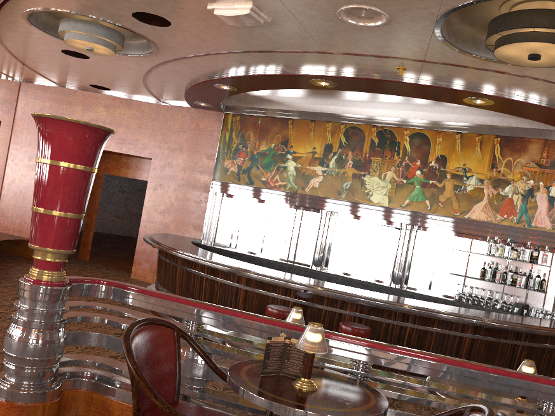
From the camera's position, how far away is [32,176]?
11.4 m

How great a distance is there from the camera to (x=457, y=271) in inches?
351

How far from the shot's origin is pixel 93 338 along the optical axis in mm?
2899

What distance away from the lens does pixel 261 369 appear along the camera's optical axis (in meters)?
2.23

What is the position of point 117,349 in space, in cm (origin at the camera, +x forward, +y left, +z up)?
(288, 83, -73)

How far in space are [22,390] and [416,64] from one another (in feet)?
16.4

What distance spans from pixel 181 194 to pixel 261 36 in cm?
545

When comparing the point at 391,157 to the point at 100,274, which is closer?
the point at 391,157

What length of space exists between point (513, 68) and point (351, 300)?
2976 millimetres

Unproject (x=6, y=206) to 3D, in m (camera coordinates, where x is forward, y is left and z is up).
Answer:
(11.55, 5.64, 0.04)

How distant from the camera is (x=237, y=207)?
10863 mm

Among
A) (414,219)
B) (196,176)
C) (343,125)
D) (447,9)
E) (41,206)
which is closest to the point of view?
(41,206)

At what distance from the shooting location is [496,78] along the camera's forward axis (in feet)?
19.9

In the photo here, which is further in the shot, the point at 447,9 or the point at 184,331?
the point at 447,9

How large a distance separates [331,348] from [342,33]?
12.3 ft

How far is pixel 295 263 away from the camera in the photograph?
9954mm

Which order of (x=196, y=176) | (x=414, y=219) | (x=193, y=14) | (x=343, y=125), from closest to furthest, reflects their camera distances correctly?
(x=193, y=14), (x=414, y=219), (x=343, y=125), (x=196, y=176)

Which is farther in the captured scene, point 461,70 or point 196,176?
point 196,176

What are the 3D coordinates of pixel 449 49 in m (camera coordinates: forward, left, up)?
(5.44, -1.64, 1.50)

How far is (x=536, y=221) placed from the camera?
27.2 ft

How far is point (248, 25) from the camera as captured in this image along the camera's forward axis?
548 cm

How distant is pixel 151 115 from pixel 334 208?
14.1 ft

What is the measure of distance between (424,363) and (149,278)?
9.17 metres
